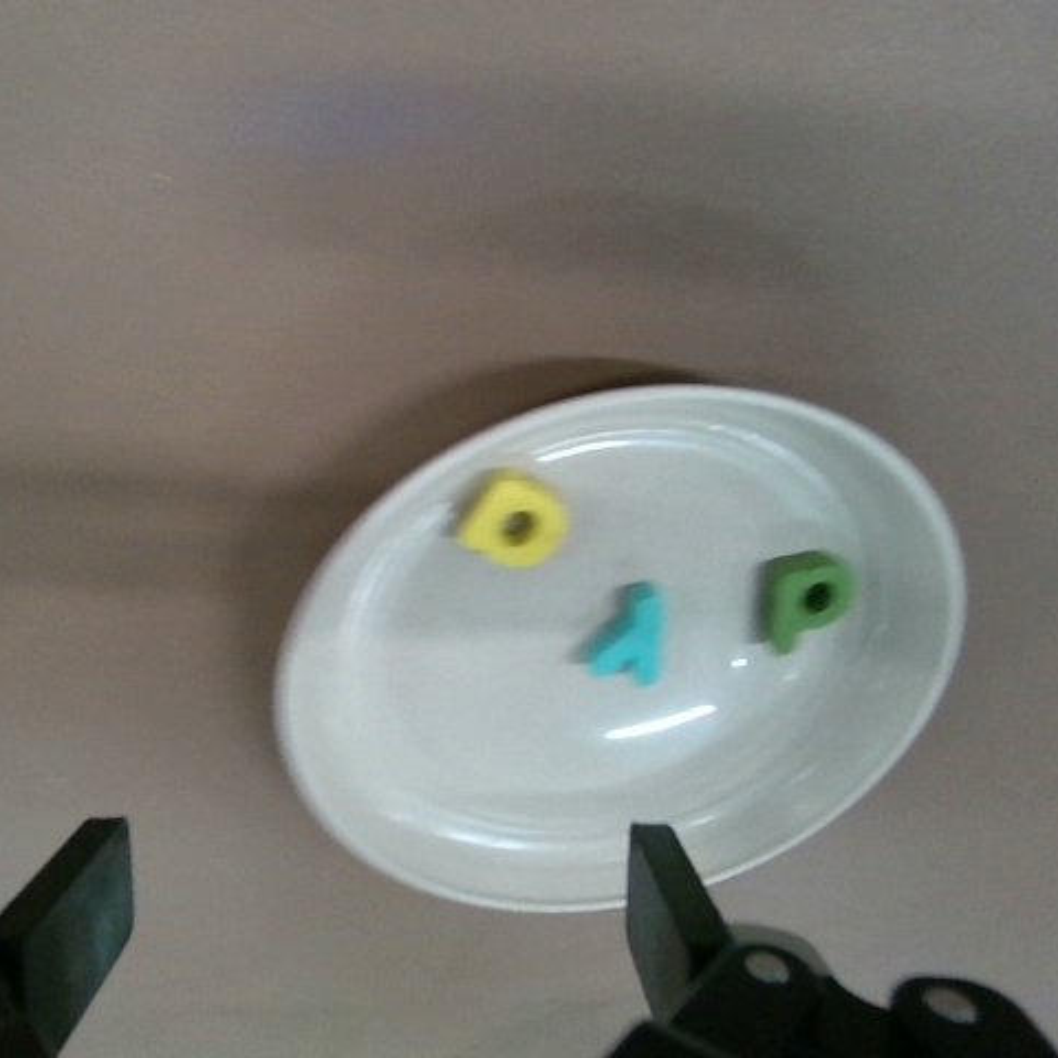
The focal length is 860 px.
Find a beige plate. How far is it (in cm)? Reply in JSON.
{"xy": [461, 748], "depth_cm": 28.0}
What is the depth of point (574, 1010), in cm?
37.9
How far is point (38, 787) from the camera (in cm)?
28.0
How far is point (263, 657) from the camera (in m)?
0.260
